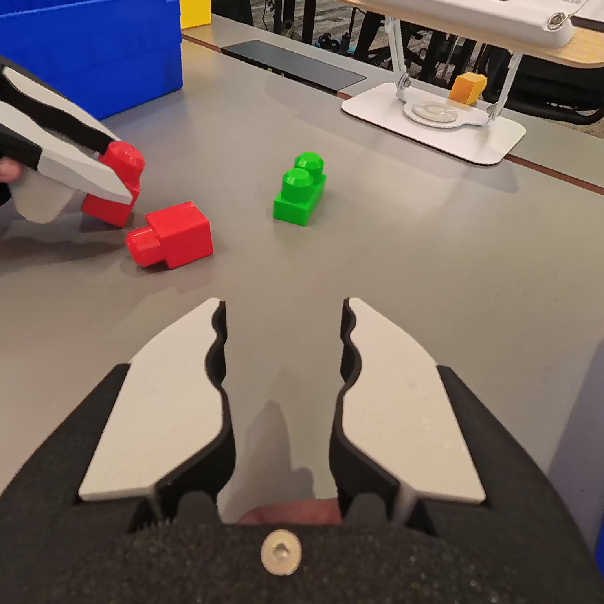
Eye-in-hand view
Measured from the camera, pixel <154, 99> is 45.2 centimeters away.
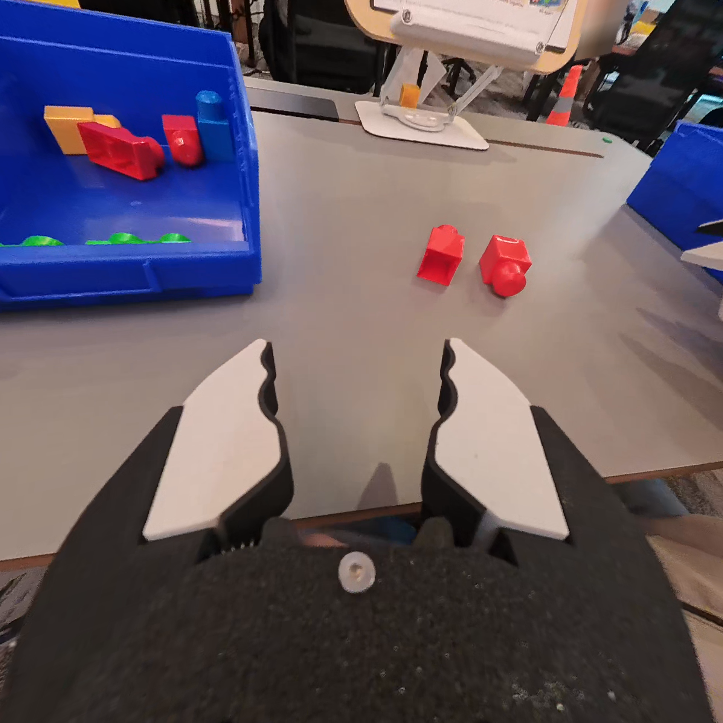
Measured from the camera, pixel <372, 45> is 147.2 centimeters away.
